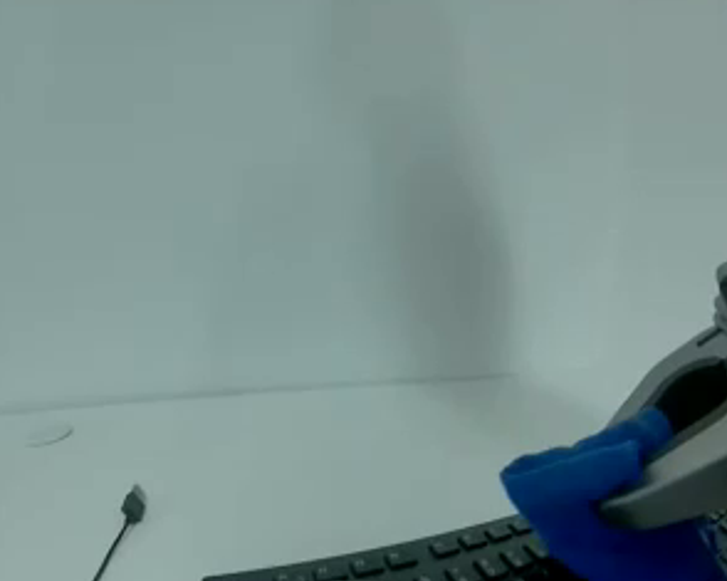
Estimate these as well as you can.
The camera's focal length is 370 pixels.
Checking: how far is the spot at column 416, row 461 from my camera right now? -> Approximately 30.5 cm
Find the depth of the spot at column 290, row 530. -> Approximately 19.9 cm
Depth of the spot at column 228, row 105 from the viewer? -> Approximately 44.5 cm
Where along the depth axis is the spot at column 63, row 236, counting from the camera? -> Approximately 37.4 cm
